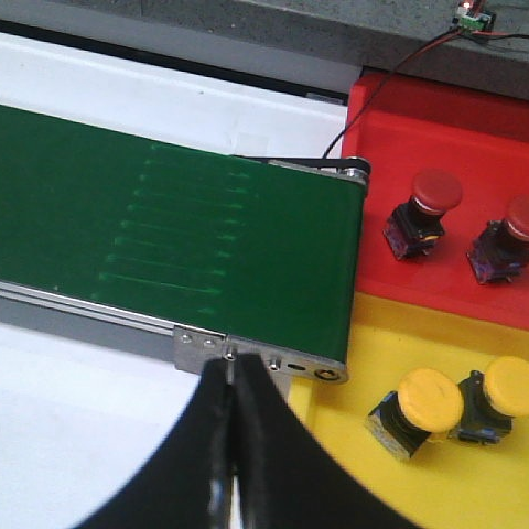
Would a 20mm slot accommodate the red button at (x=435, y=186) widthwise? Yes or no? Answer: no
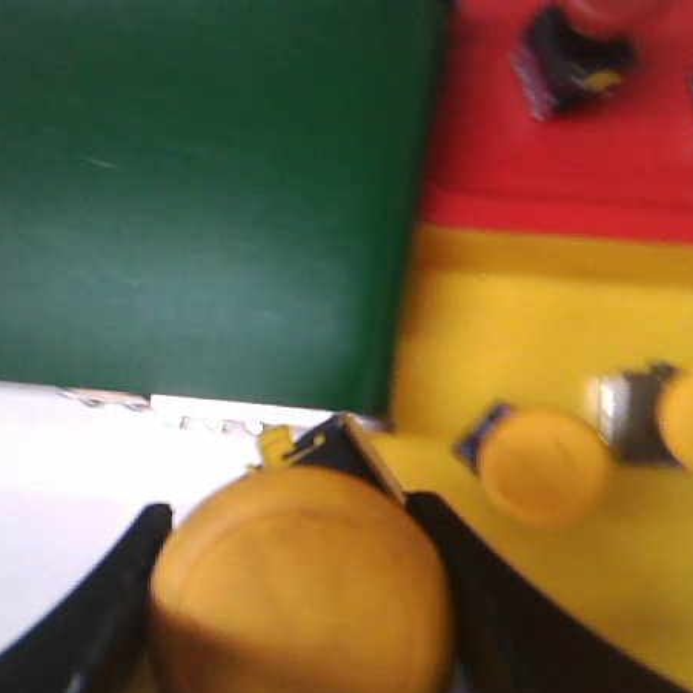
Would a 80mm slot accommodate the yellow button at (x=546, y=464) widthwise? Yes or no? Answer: yes
